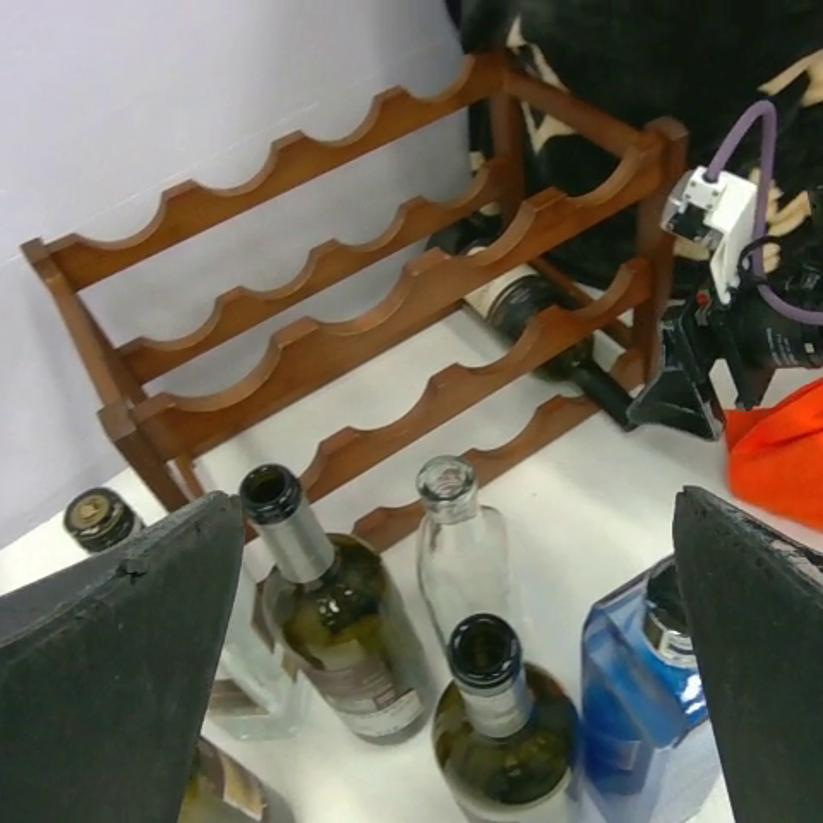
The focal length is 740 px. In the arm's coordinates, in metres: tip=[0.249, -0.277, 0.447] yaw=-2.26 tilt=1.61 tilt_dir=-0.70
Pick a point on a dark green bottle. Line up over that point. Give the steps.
Dark green bottle: at (489, 720)
Going straight down, the gripper lands: below the image
Error right in the image ≈ -0.010 m
Error up in the image ≈ 0.024 m
Image right, in the arm's axes = (cos(yaw), sin(yaw)) = (cos(-2.26), sin(-2.26)) = (-0.636, -0.772)
Image up, in the arm's axes = (-sin(yaw), cos(yaw)) = (0.772, -0.636)
Move = error right × image right + error up × image up = -0.010 × (-0.636, -0.772) + 0.024 × (0.772, -0.636) = (0.025, -0.008) m
Target = tip + move = (0.249, -0.277) + (0.025, -0.008) = (0.274, -0.285) m
Distance to move = √(0.025² + (-0.008)²) = 0.026 m
Lined up before moving (within 0.02 m)? 0.026 ≥ 0.02, so no
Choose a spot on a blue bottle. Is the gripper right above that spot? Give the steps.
Blue bottle: at (635, 703)
Going straight down, the gripper lands: below the image
Error right in the image ≈ 0.049 m
Error up in the image ≈ 0.024 m
Image right, in the arm's axes = (cos(yaw), sin(yaw)) = (cos(-2.26), sin(-2.26)) = (-0.636, -0.772)
Image up, in the arm's axes = (-sin(yaw), cos(yaw)) = (0.772, -0.636)
Move = error right × image right + error up × image up = 0.049 × (-0.636, -0.772) + 0.024 × (0.772, -0.636) = (-0.013, -0.053) m
Target = tip + move = (0.249, -0.277) + (-0.013, -0.053) = (0.236, -0.330) m
Distance to move = √((-0.013)² + (-0.053)²) = 0.055 m
Lined up (within 0.02 m)? 0.055 ≥ 0.02, so no
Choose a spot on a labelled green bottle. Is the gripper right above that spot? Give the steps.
Labelled green bottle: at (326, 600)
Going straight down, the gripper lands: below the image
Error right in the image ≈ -0.099 m
Error up in the image ≈ 0.103 m
Image right, in the arm's axes = (cos(yaw), sin(yaw)) = (cos(-2.26), sin(-2.26)) = (-0.636, -0.772)
Image up, in the arm's axes = (-sin(yaw), cos(yaw)) = (0.772, -0.636)
Move = error right × image right + error up × image up = -0.099 × (-0.636, -0.772) + 0.103 × (0.772, -0.636) = (0.142, 0.011) m
Target = tip + move = (0.249, -0.277) + (0.142, 0.011) = (0.391, -0.266) m
Distance to move = √(0.142² + 0.011²) = 0.142 m
Lined up (within 0.02 m)? 0.142 ≥ 0.02, so no
